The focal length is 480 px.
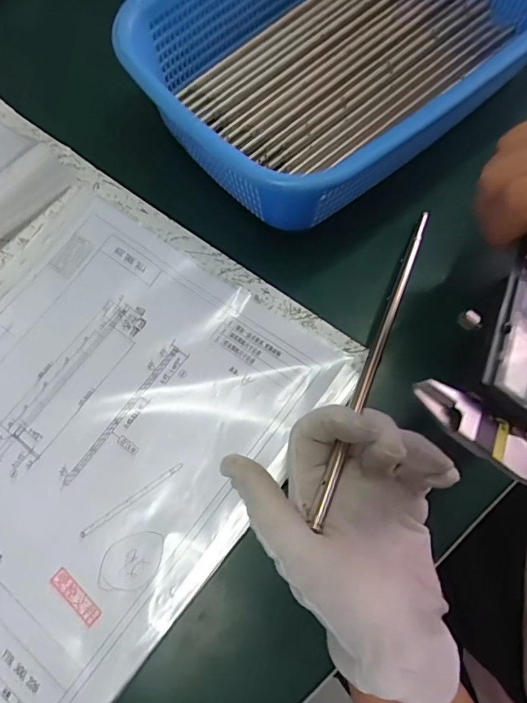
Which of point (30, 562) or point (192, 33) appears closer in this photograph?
point (30, 562)

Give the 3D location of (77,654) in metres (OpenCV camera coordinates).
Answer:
(-0.100, 0.163, 0.240)

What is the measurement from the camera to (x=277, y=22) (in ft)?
1.313

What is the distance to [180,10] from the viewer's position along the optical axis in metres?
0.353

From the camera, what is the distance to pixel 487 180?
0.238 meters

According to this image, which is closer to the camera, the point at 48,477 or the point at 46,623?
the point at 46,623

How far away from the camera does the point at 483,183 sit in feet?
0.786

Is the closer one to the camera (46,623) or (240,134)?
(46,623)

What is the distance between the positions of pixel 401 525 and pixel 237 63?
34.7 cm

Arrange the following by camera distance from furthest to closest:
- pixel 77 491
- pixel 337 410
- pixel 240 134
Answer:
pixel 240 134 → pixel 77 491 → pixel 337 410

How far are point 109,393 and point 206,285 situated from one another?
0.095 meters

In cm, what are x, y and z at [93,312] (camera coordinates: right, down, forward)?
(-11.6, -2.5, 31.8)

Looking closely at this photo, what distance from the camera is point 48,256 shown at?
0.329 meters

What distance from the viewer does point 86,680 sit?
0.770 ft

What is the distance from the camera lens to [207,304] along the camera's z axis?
31.7 cm

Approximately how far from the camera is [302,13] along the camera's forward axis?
0.400 meters

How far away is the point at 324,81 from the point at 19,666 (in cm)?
43.1

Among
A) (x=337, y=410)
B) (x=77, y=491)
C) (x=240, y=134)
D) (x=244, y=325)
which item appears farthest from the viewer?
(x=240, y=134)

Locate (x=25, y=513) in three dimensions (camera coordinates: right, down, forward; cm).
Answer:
(-14.3, 9.8, 26.9)

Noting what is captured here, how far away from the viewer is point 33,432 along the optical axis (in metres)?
0.288

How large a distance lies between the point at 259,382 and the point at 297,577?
0.392 ft

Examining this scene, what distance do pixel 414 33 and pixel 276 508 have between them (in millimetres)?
365

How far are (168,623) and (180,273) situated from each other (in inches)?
8.38
